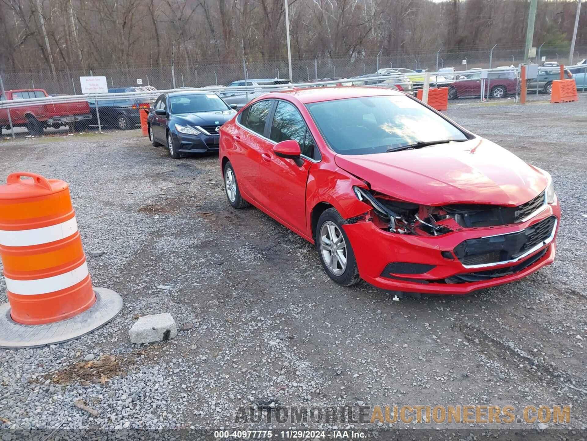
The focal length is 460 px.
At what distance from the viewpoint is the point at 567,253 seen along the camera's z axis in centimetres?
459

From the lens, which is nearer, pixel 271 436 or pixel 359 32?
pixel 271 436

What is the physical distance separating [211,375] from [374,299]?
1548 mm

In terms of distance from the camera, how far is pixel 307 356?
3188 mm

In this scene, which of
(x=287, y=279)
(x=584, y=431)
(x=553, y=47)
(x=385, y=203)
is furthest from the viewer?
(x=553, y=47)

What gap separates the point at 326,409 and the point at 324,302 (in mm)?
1275

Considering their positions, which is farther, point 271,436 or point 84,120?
point 84,120

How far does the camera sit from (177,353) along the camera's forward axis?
3307mm

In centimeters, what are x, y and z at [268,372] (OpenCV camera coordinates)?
(-16, 101, 305)

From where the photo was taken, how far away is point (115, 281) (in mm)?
4566

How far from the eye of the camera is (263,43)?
144ft

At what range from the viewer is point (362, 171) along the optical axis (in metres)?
3.80

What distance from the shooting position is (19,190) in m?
3.54

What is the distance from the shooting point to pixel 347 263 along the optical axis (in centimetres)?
390

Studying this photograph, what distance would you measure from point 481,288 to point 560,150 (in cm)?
785

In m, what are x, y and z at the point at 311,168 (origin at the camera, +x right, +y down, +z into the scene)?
(0.17, -0.50, 4.33)

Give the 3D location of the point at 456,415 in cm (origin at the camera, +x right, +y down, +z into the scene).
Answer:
(94, 111, 261)

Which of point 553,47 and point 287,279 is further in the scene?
point 553,47

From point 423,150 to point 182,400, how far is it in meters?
2.92

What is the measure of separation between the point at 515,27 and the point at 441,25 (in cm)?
999

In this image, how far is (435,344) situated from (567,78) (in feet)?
82.6

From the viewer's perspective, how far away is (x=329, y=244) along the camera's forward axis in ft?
13.6

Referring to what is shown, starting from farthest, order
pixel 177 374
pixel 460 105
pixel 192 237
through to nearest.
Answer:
pixel 460 105 > pixel 192 237 > pixel 177 374
